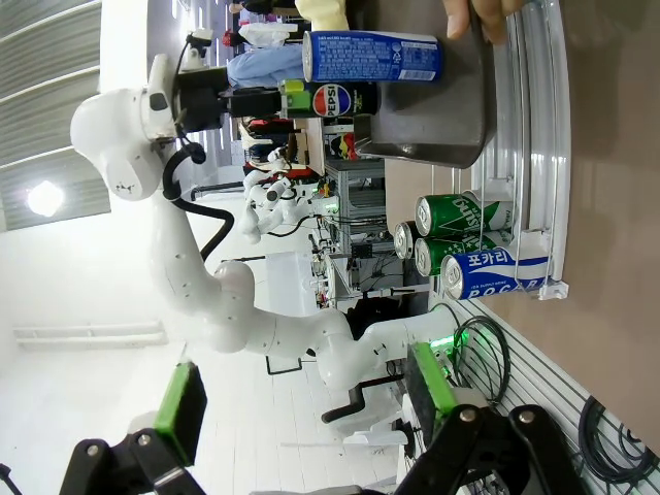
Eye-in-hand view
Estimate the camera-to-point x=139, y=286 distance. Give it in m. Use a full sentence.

From the lens, point x=139, y=286 is about 4.08m away.

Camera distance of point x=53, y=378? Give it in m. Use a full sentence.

Measured from the camera, point x=53, y=378 is 3.29m away.

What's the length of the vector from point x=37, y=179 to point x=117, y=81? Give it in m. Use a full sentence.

Point x=117, y=81 lies at a distance from point x=37, y=179 of about 1.50m.

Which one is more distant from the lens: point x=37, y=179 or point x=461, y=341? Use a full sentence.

For point x=37, y=179 versus point x=461, y=341, the deeper object is point x=37, y=179.

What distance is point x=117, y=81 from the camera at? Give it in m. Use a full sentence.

From the viewpoint of this photo, point x=117, y=81 is 3.31m away.

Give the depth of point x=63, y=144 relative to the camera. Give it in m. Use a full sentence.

The camera sees point x=63, y=144 at a depth of 3.32m.

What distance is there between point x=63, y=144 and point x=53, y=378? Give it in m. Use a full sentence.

The estimated distance from point x=53, y=378 to point x=63, y=144 is 2.68m.

